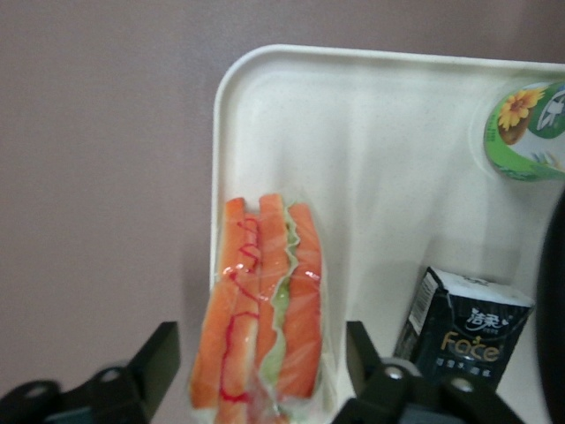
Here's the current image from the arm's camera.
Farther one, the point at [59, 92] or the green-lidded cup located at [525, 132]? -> The point at [59, 92]
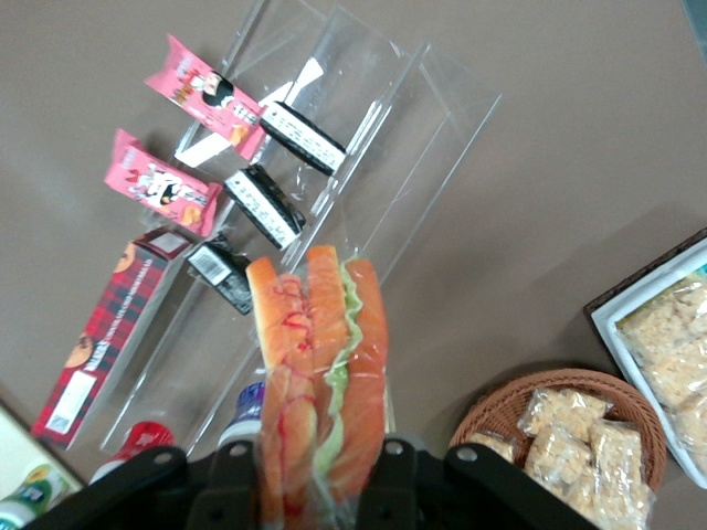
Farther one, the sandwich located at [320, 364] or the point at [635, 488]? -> The point at [635, 488]
